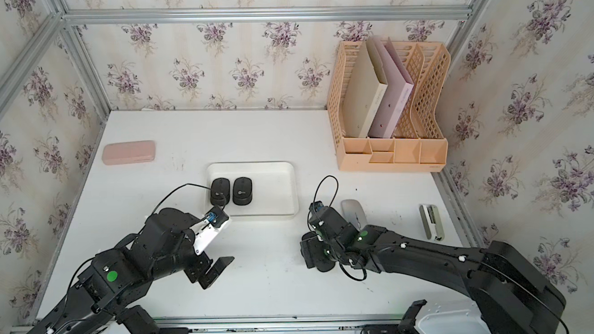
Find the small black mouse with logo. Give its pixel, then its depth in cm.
(221, 190), 97.9 cm
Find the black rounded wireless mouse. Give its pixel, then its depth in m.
(242, 190), 0.970 m
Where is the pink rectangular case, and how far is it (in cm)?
(144, 151), 109.0 cm
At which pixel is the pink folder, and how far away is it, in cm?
(400, 84), 89.4 cm
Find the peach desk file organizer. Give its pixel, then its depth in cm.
(418, 143), 102.4 cm
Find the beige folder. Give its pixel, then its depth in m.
(365, 82), 1.025 m
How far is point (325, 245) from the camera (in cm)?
76.5
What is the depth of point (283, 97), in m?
1.235
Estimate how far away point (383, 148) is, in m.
1.035
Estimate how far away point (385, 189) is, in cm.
101.7
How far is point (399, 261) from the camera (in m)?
0.557
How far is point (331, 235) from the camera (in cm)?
69.5
